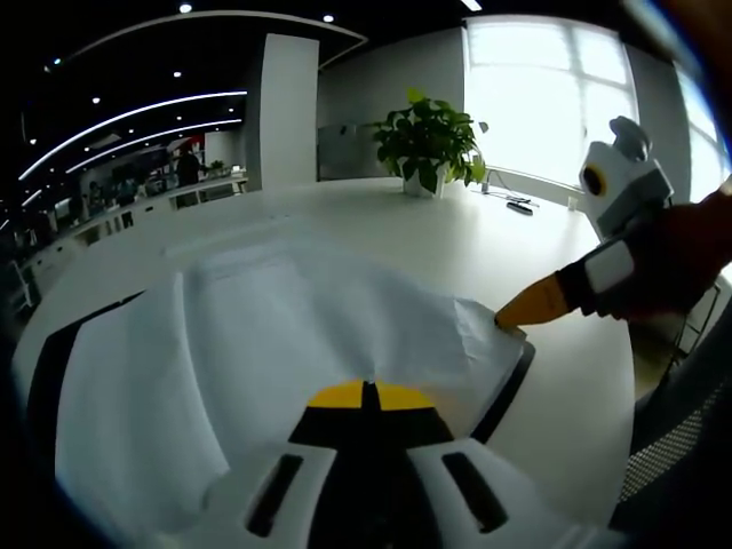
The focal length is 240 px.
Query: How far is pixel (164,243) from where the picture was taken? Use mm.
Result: about 358 mm
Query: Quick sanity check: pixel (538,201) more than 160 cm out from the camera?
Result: no
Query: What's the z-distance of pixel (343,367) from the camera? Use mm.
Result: about 127 mm
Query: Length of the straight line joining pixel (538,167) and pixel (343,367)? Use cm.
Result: about 228.1 cm
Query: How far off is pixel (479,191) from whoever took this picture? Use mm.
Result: about 1035 mm
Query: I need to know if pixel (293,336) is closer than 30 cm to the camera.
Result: yes
